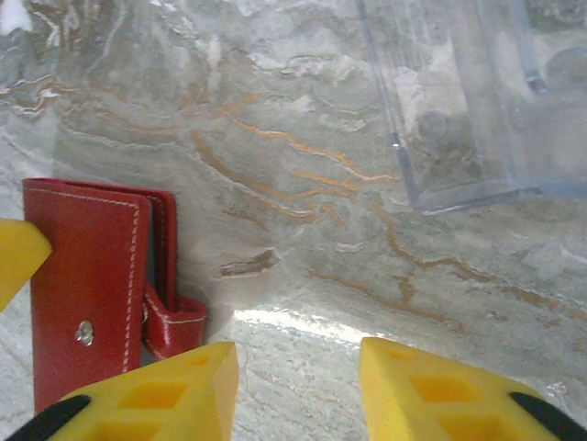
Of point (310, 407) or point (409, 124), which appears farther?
point (310, 407)

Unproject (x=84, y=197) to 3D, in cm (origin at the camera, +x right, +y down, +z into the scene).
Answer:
(-7.3, -0.8, 12.4)

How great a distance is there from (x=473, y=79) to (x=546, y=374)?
0.078m

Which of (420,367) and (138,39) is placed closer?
(420,367)

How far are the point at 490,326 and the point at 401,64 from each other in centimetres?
7.4

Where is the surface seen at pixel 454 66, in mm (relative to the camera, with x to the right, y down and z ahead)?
(40, -39, 90)

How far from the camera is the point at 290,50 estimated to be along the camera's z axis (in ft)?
0.348

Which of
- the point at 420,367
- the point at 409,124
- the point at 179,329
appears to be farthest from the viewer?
the point at 179,329

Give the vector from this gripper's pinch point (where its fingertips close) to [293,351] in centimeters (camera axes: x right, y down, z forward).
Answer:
(-0.2, 0.9, 2.9)

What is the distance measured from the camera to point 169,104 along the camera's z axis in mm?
127

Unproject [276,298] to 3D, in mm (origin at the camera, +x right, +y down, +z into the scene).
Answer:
(-6, 26, 122)

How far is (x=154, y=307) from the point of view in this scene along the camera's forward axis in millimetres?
117

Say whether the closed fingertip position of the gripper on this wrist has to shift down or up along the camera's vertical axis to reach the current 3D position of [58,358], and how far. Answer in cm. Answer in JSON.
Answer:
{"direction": "down", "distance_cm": 2.0}

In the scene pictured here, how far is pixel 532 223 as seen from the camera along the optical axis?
89 mm

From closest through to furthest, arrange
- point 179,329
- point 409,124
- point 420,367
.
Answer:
point 420,367, point 409,124, point 179,329

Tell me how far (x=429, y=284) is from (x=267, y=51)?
3.31 inches

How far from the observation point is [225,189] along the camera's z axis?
0.123 m

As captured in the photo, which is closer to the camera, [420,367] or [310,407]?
[420,367]

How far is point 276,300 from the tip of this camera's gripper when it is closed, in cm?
3.1

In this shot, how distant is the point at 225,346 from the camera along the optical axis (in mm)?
86

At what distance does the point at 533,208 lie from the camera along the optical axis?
8.8 cm

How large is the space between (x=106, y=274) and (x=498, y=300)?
0.121 meters

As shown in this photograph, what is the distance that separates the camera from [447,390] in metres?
0.073

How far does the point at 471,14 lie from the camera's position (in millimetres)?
87

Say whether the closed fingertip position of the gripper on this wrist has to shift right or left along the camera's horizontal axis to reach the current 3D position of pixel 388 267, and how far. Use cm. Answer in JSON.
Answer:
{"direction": "right", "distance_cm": 2.6}

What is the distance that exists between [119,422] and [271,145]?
0.269ft

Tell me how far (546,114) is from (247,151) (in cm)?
8.2
